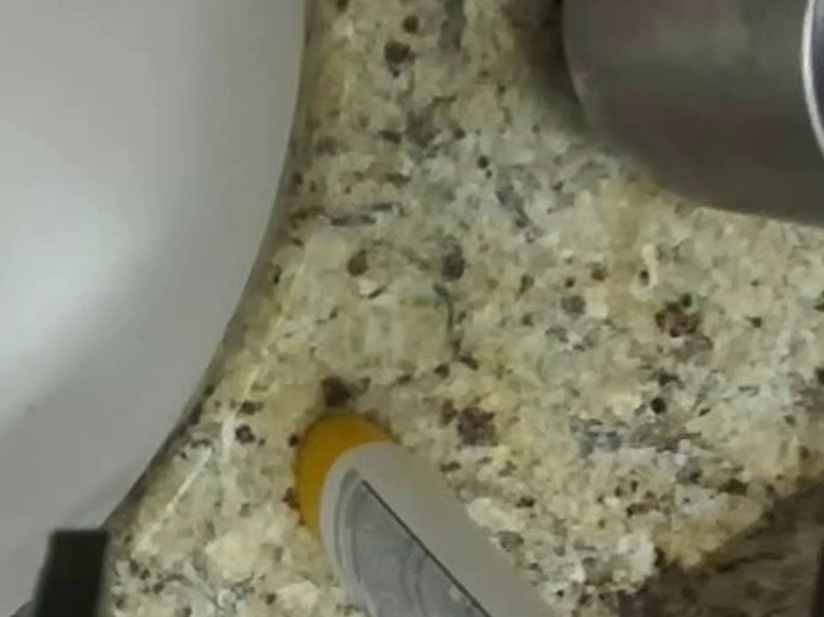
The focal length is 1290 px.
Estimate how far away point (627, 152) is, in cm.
28.0
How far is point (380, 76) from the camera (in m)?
0.303
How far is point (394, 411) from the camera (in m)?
0.330
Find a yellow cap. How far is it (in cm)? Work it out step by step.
Position in the image: (341, 432)
Opposite edges: (299, 500), (360, 419)
Span in pixels = √((360 − 299)² + (500 − 419)²) = 101 px
Actual span ≈ 2.5 cm
Distance from the camera = focal length × actual span ÷ span in pixels = 1290 × 2.5 ÷ 101 = 31.9 cm
